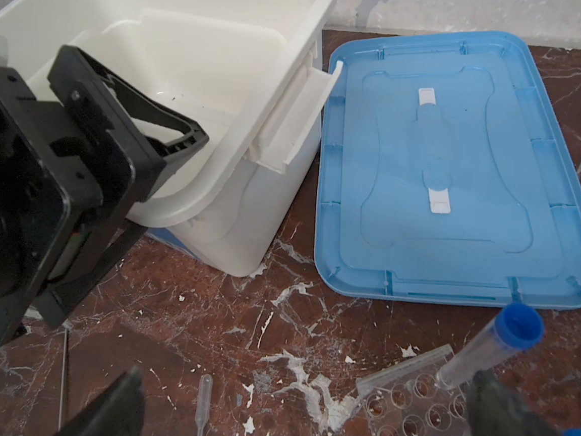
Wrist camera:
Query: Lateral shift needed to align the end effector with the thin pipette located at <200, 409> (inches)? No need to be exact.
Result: 3 to the left
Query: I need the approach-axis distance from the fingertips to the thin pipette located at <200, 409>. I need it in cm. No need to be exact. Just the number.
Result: 12
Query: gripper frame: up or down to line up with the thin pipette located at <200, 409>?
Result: down
